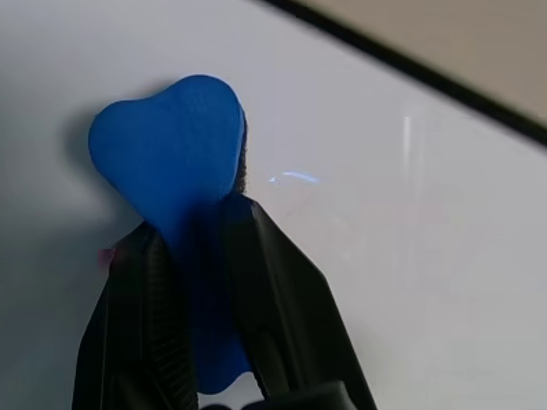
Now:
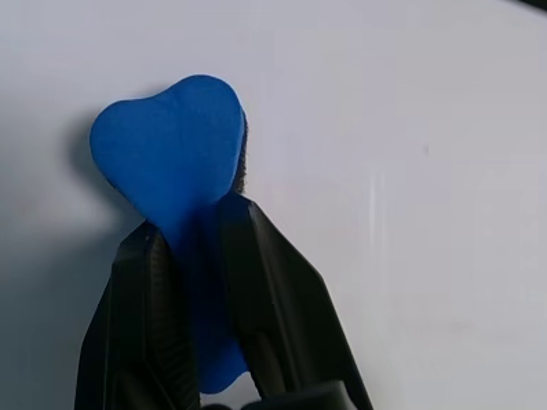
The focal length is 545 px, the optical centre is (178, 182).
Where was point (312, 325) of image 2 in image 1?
on the gripper
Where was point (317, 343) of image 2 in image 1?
on the gripper
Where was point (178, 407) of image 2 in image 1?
on the gripper
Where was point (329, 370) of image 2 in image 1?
on the gripper
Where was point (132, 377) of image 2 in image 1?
on the gripper
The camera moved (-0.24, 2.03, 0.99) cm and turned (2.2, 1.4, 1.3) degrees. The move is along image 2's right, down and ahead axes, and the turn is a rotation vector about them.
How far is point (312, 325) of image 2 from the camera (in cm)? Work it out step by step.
Match in image 1: it moves with the camera, so can't triangulate
Estimated depth ≈ 8.6 cm
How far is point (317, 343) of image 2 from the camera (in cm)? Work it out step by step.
Match in image 1: it moves with the camera, so can't triangulate
Estimated depth ≈ 8.2 cm
